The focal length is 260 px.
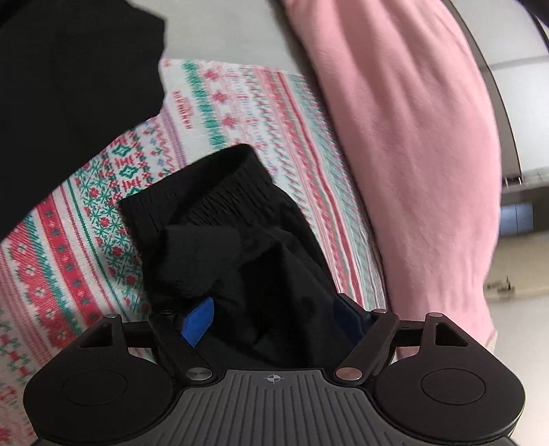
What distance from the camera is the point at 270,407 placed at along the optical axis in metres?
0.05

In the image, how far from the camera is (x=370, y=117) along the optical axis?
333 millimetres

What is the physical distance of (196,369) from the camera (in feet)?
0.21

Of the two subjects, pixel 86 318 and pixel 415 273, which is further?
pixel 415 273

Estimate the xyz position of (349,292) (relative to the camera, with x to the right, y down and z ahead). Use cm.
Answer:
(10.6, 7.6, 34.6)

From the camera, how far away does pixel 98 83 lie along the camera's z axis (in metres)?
0.12

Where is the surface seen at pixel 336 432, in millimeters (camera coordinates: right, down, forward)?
(13, 40, 41)

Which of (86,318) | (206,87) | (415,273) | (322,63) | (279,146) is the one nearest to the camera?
(86,318)

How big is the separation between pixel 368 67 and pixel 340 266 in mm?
305

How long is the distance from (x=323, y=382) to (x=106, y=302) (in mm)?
143

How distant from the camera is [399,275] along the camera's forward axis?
40.6cm

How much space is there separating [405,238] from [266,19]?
0.42m

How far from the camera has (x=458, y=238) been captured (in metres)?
0.36

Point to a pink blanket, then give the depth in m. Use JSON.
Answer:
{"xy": [411, 137], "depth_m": 0.325}

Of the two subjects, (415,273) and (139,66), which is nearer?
(139,66)

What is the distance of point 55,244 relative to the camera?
11.6 centimetres

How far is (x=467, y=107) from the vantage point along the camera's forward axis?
11.69 inches

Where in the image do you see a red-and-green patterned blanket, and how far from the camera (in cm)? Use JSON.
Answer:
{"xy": [240, 113], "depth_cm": 24.1}

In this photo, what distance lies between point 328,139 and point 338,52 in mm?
149
